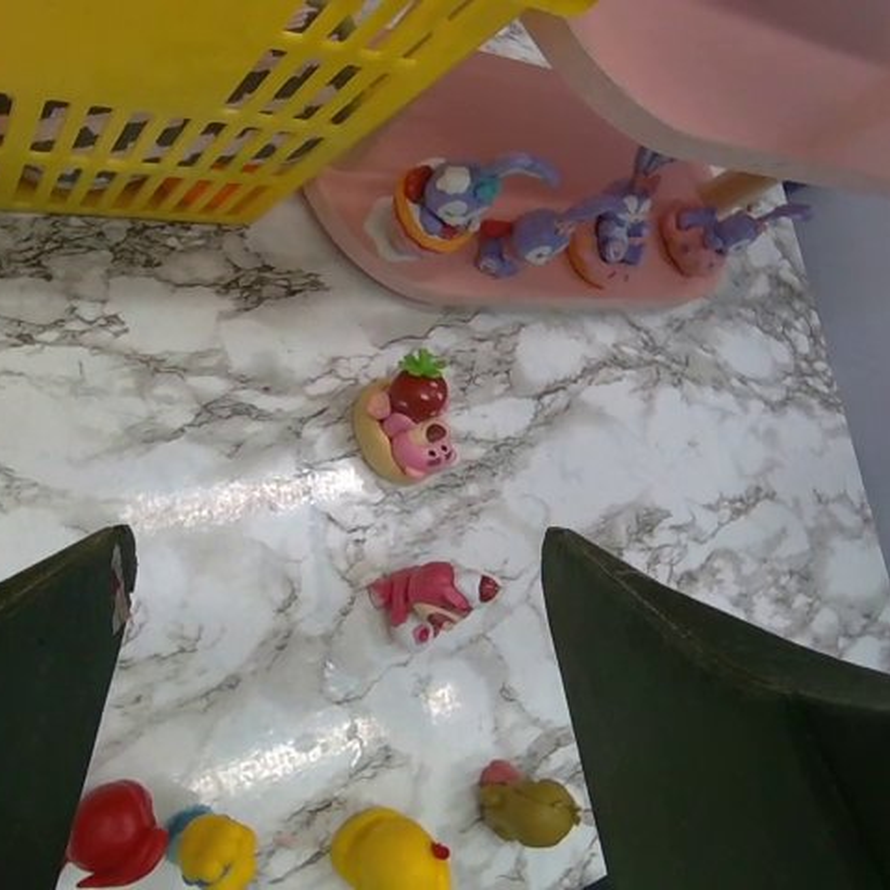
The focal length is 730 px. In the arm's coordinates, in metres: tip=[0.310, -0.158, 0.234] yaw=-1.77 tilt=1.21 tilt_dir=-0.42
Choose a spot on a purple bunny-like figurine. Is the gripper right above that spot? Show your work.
Purple bunny-like figurine: pixel (536, 236)
Spot straight below the gripper: (113, 609)
Gap right in the image ≈ 0.197 m
Gap up in the image ≈ 0.210 m
Image right, in the arm's axes = (cos(yaw), sin(yaw)) = (cos(-1.77), sin(-1.77)) = (-0.198, -0.980)
Image up, in the arm's axes = (-sin(yaw), cos(yaw)) = (0.980, -0.198)
Move = gap right × image right + gap up × image up = 0.197 × (-0.198, -0.980) + 0.210 × (0.980, -0.198) = (0.167, -0.235) m
New position = tip + move = (0.310, -0.158) + (0.167, -0.235) = (0.477, -0.393) m
Length of the move = √(0.167² + (-0.235)²) = 0.288 m
Lined up (within 0.02 m)? 0.288 ≥ 0.02, so no
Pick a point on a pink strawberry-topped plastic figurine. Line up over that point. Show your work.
Pink strawberry-topped plastic figurine: pixel (429, 597)
Spot straight below the gripper: (113, 609)
Gap right in the image ≈ 0.144 m
Gap up in the image ≈ 0.008 m
Image right, in the arm's axes = (cos(yaw), sin(yaw)) = (cos(-1.77), sin(-1.77)) = (-0.198, -0.980)
Image up, in the arm's axes = (-sin(yaw), cos(yaw)) = (0.980, -0.198)
Move = gap right × image right + gap up × image up = 0.144 × (-0.198, -0.980) + 0.008 × (0.980, -0.198) = (-0.021, -0.143) m
New position = tip + move = (0.310, -0.158) + (-0.021, -0.143) = (0.289, -0.301) m
Length of the move = √((-0.021)² + (-0.143)²) = 0.145 m
Already lined up (within 0.02 m)? 0.145 ≥ 0.02, so no
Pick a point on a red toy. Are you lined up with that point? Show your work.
Red toy: pixel (115, 842)
Spot straight below the gripper: (113, 609)
Gap right in the image ≈ 0.000 m
Gap up in the image ≈ -0.089 m
Image right, in the arm's axes = (cos(yaw), sin(yaw)) = (cos(-1.77), sin(-1.77)) = (-0.198, -0.980)
Image up, in the arm's axes = (-sin(yaw), cos(yaw)) = (0.980, -0.198)
Move = gap right × image right + gap up × image up = 0.000 × (-0.198, -0.980) + (-0.089) × (0.980, -0.198) = (-0.087, 0.018) m
New position = tip + move = (0.310, -0.158) + (-0.087, 0.018) = (0.223, -0.140) m
Length of the move = √((-0.087)² + 0.018²) = 0.089 m
Lined up (within 0.02 m)? 0.089 ≥ 0.02, so no
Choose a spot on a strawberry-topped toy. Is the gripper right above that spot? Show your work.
Strawberry-topped toy: pixel (401, 427)
Spot straight below the gripper: (113, 609)
Gap right in the image ≈ 0.134 m
Gap up in the image ≈ 0.098 m
Image right, in the arm's axes = (cos(yaw), sin(yaw)) = (cos(-1.77), sin(-1.77)) = (-0.198, -0.980)
Image up, in the arm's axes = (-sin(yaw), cos(yaw)) = (0.980, -0.198)
Move = gap right × image right + gap up × image up = 0.134 × (-0.198, -0.980) + 0.098 × (0.980, -0.198) = (0.070, -0.151) m
New position = tip + move = (0.310, -0.158) + (0.070, -0.151) = (0.380, -0.309) m
Length of the move = √(0.070² + (-0.151)²) = 0.166 m
Lined up (within 0.02 m)? 0.166 ≥ 0.02, so no
